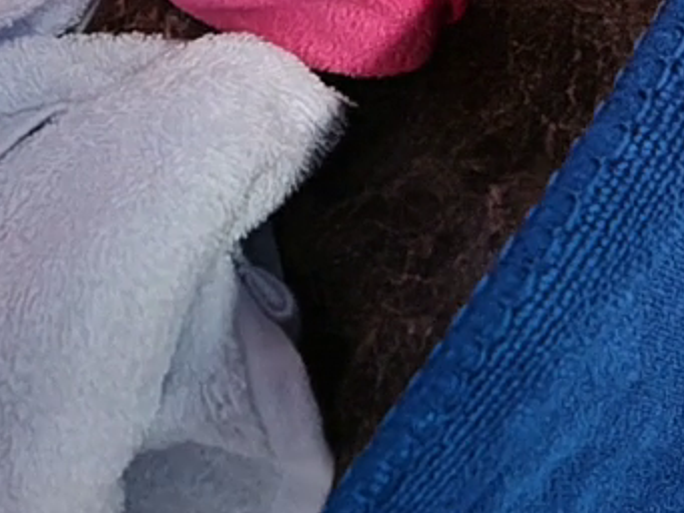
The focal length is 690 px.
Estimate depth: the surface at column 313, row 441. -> 14.2 centimetres from the camera.
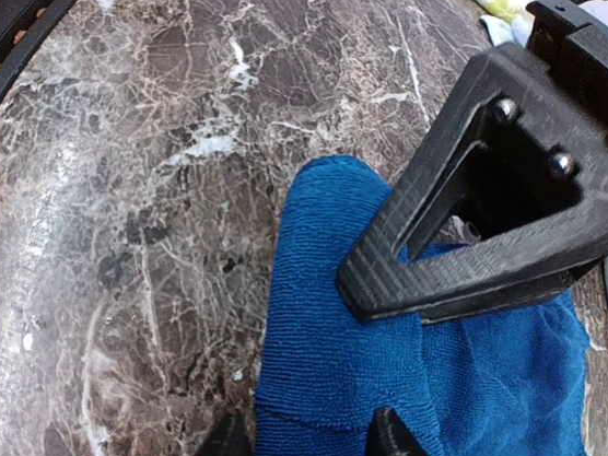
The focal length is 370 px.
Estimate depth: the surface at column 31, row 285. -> 8.8 centimetres from the camera.
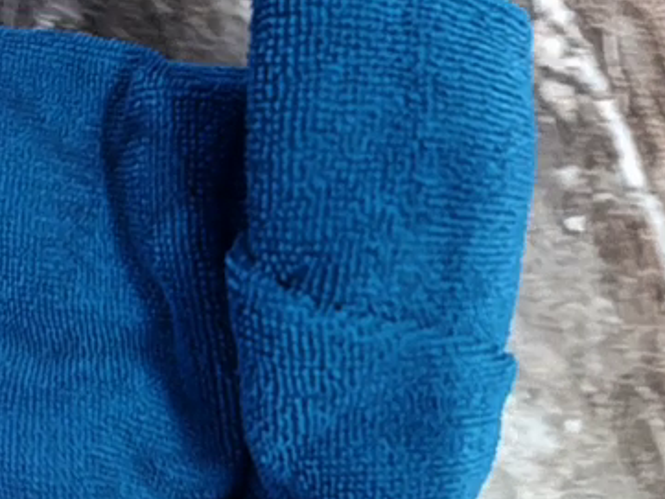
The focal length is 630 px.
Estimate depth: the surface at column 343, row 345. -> 7.7 centimetres from the camera.
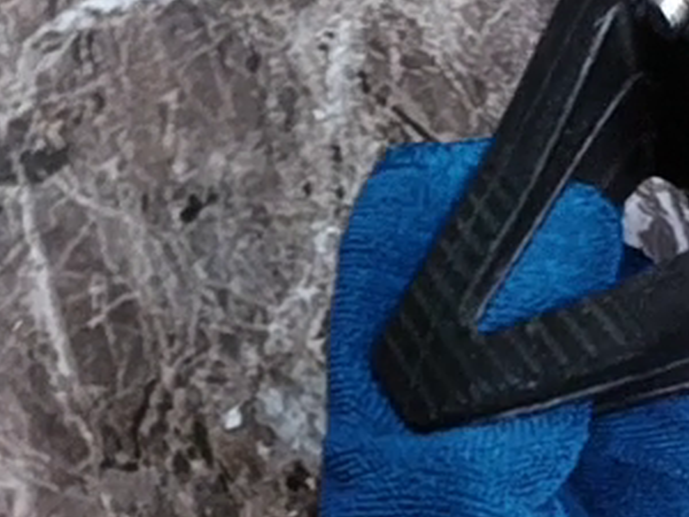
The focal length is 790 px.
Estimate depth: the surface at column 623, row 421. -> 13.3 centimetres from the camera.
